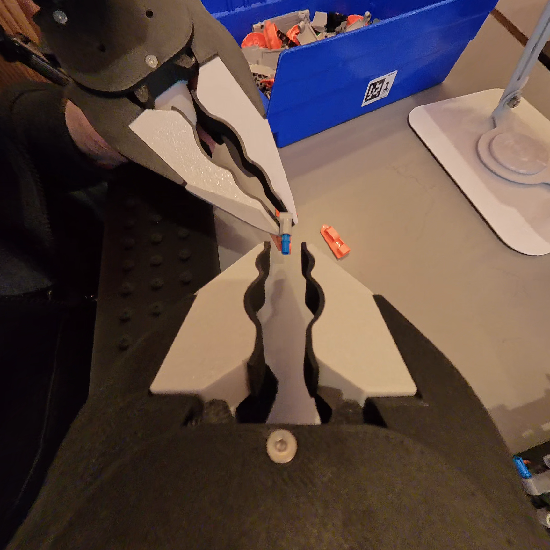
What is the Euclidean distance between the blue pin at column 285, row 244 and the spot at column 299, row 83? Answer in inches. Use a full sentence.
The direct distance between the blue pin at column 285, row 244 and the spot at column 299, row 83 works out to 7.0 inches.
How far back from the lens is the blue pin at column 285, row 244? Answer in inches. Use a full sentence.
The blue pin at column 285, row 244 has a depth from the camera of 6.1 inches.
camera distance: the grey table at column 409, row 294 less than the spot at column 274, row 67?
Yes
